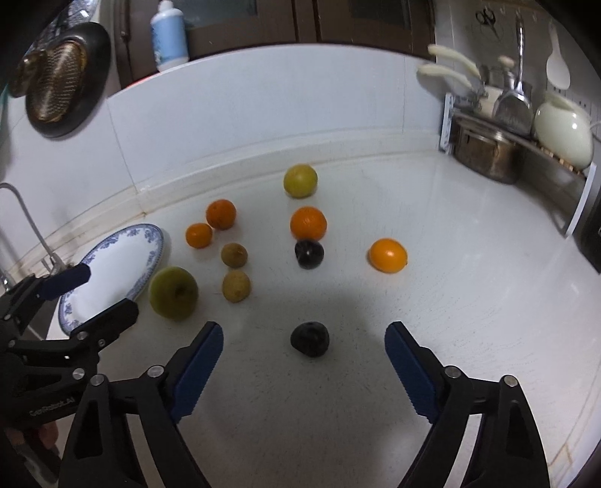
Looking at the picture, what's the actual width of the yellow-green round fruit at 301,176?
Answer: Roughly 4.8 cm.
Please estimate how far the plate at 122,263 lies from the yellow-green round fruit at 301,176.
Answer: Roughly 29.0 cm.
